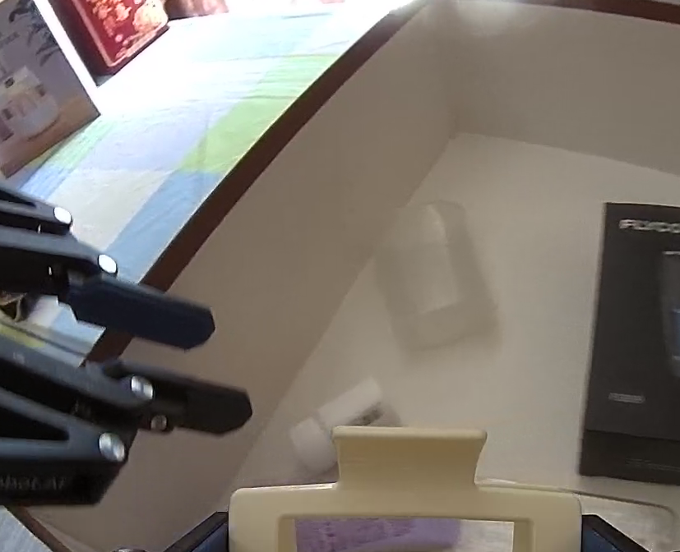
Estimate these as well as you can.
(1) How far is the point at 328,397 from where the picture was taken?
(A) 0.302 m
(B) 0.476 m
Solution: A
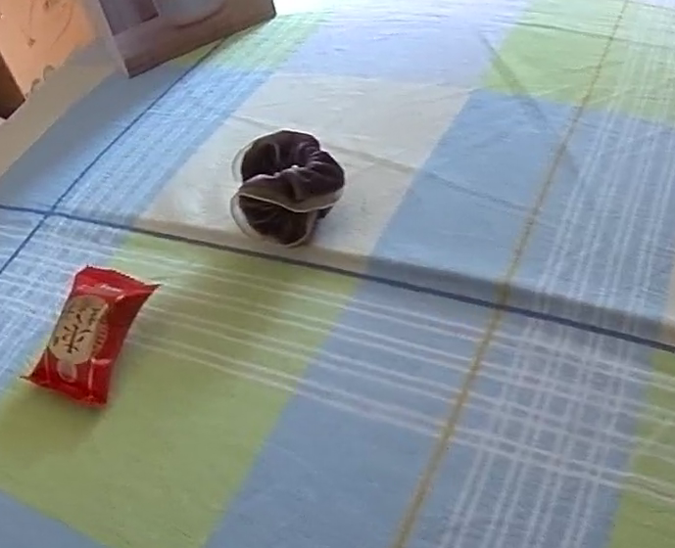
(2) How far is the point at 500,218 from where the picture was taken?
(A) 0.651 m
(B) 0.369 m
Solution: B
